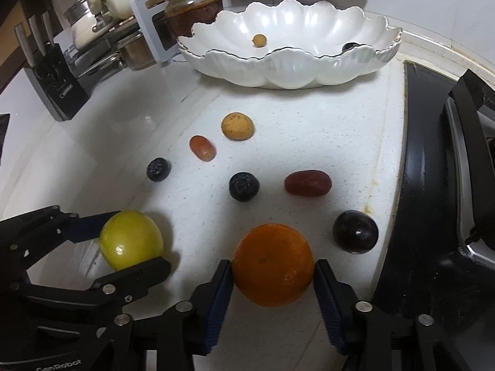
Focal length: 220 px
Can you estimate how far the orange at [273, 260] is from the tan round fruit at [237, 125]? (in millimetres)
The distance is about 118 millimetres.
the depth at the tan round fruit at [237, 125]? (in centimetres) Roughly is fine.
17 centimetres from the camera.
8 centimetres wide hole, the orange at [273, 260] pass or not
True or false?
True
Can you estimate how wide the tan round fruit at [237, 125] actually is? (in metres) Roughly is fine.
Around 0.03 metres, I'd say.
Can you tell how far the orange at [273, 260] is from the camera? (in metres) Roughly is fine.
Depth: 0.10 metres.
